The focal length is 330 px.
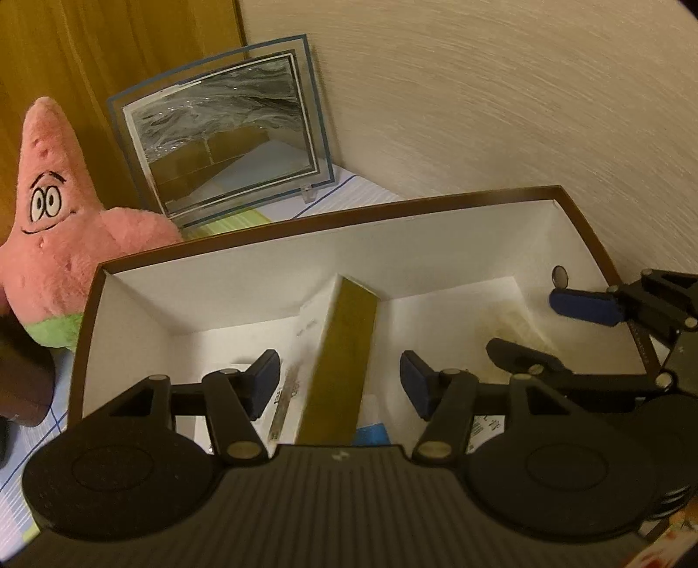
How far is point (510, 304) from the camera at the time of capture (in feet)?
0.89

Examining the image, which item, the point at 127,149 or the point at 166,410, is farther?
the point at 127,149

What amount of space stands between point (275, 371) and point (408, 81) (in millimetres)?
265

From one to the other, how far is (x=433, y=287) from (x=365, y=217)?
11.7cm

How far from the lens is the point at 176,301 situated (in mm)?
232

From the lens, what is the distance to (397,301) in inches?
11.18

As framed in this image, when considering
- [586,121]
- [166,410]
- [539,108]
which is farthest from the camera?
[539,108]

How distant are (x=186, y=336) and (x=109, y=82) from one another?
0.928 ft

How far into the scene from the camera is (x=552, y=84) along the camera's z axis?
0.17 meters

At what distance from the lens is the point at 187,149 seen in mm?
296

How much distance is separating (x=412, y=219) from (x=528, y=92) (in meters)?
0.14

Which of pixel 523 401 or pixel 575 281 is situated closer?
pixel 523 401

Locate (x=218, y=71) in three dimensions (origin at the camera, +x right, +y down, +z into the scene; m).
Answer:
(-0.120, -0.205, 0.260)

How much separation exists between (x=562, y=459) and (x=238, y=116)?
1.155 ft

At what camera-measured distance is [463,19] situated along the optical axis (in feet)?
0.57

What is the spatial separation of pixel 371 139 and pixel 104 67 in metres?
0.31

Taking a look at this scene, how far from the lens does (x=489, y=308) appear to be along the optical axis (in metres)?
0.27

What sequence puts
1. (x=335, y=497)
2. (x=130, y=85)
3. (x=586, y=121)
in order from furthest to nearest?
(x=130, y=85) > (x=586, y=121) > (x=335, y=497)

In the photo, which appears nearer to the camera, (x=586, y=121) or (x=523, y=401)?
(x=523, y=401)

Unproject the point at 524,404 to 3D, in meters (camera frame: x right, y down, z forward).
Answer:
(0.049, 0.034, 0.071)

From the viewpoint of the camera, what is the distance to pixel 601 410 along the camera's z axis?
0.290ft

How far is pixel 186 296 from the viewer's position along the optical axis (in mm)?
230

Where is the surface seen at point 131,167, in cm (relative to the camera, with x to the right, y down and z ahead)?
(-22.3, -11.8, 28.5)
